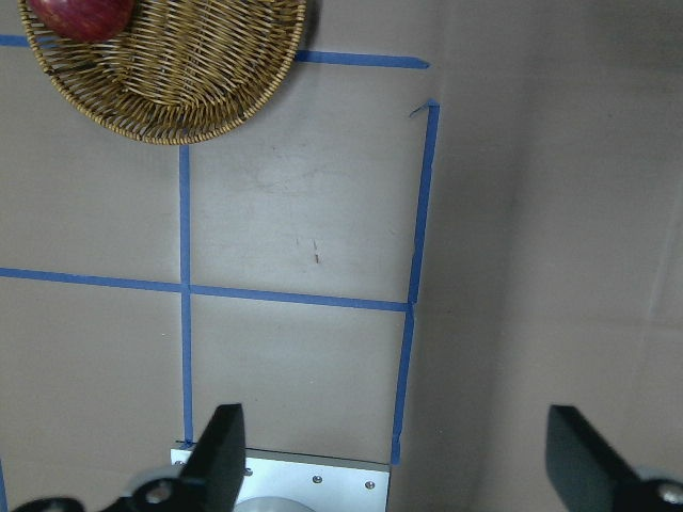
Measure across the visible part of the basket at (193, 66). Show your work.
Real size ≈ 20.4 cm
Opposite edges: (46, 72), (286, 72)
Apparent size = 286 − 46 = 240 px
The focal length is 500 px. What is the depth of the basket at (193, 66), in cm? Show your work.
Distance from the camera = focal length × real size / apparent size = 500 × 20.4 / 240 = 42.5 cm
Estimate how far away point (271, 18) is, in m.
0.421
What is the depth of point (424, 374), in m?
0.504
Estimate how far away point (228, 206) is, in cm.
47.4
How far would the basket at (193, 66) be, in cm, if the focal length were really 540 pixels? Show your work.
Distance from the camera = focal length × real size / apparent size = 540 × 20.4 / 240 = 45.9 cm
